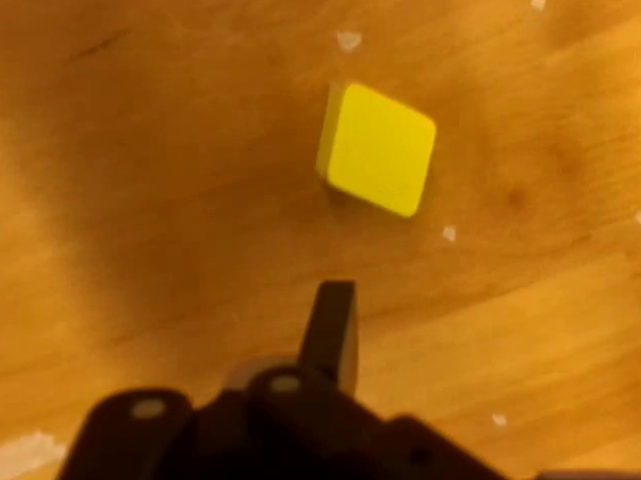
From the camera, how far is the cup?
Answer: I can't tell, because I don't see any cup.
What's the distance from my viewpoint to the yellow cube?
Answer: Looks like 8.1 inches.
